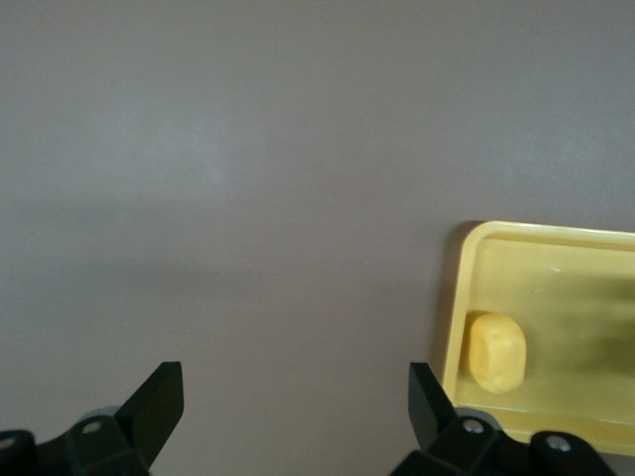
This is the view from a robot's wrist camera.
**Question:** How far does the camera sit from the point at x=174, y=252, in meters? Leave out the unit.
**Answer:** 0.492

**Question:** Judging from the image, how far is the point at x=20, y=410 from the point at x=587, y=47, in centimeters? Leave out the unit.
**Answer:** 86.1

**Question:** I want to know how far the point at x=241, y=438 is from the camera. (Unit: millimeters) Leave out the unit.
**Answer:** 519

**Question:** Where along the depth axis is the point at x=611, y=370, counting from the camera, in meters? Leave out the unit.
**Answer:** 0.464

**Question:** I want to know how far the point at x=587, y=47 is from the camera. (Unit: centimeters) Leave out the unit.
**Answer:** 41.6

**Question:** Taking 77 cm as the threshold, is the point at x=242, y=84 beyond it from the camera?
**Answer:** No.

